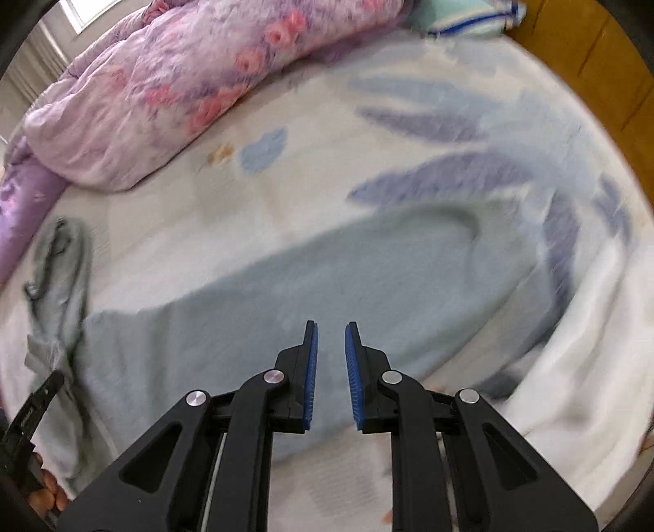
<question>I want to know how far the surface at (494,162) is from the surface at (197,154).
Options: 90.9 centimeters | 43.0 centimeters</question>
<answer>43.0 centimeters</answer>
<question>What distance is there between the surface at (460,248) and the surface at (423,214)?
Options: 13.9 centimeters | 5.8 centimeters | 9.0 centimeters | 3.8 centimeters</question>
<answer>5.8 centimeters</answer>
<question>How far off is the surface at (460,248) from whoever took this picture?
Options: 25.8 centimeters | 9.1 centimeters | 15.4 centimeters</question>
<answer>25.8 centimeters</answer>
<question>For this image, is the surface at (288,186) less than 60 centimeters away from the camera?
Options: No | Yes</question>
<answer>Yes</answer>
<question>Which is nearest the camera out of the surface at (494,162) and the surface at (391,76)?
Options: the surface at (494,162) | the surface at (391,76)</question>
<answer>the surface at (494,162)</answer>
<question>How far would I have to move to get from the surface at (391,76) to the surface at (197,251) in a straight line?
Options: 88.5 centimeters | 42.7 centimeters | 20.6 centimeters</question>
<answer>42.7 centimeters</answer>
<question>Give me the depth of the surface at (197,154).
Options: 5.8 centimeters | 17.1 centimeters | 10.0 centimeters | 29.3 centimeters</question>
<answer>29.3 centimeters</answer>
